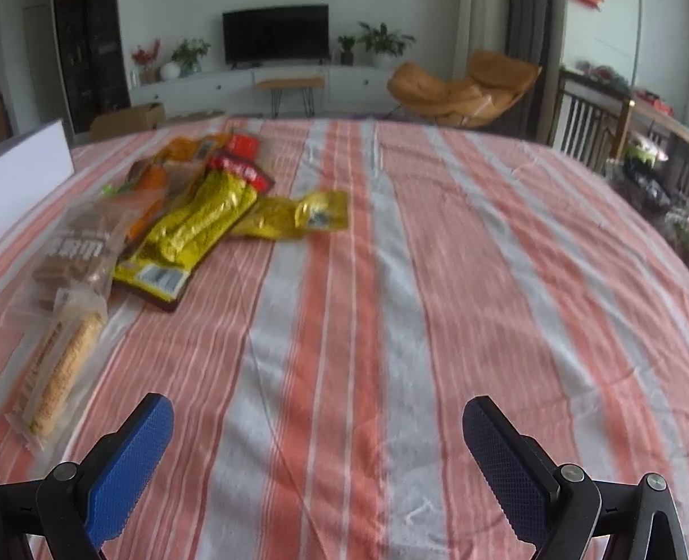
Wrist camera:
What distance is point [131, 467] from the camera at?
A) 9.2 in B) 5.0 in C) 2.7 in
C
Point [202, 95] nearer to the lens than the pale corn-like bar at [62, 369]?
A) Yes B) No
B
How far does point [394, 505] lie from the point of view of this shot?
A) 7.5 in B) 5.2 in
B
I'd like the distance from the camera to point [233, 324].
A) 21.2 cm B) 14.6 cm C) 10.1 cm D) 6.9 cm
A
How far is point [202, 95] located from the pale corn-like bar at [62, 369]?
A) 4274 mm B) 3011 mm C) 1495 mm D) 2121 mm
B
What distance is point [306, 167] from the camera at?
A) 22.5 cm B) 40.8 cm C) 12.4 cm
B
